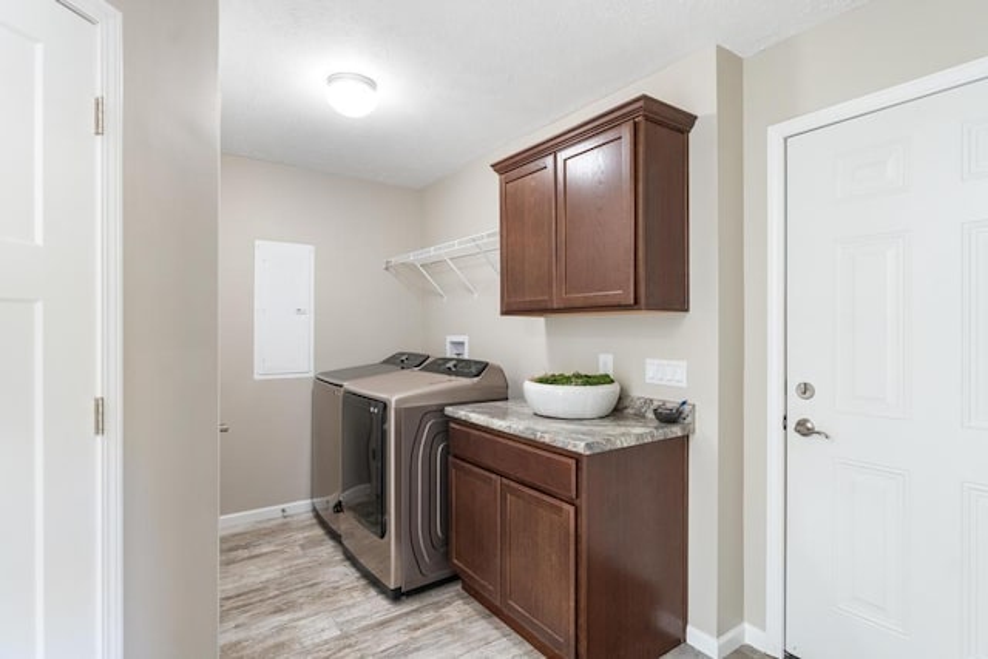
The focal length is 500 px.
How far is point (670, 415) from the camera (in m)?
2.04
